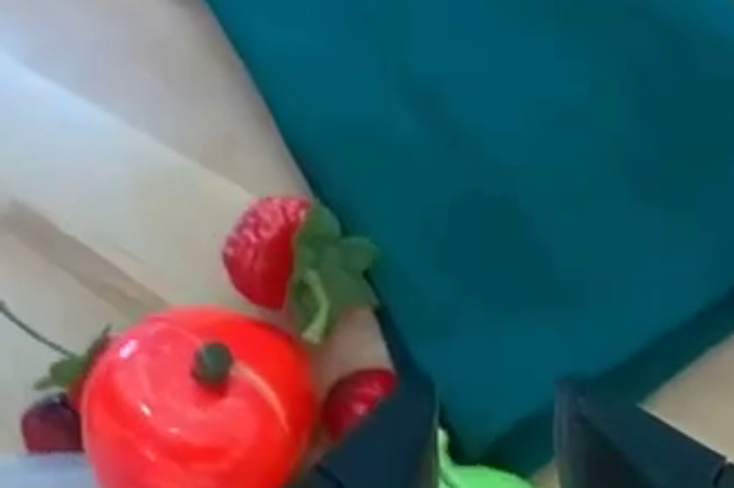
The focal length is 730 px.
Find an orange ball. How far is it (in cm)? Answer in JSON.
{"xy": [198, 382], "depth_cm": 17.0}
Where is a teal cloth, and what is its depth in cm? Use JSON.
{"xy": [553, 123], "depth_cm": 18.4}
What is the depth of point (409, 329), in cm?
18.8
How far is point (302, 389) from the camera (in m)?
0.187
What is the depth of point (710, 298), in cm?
16.3
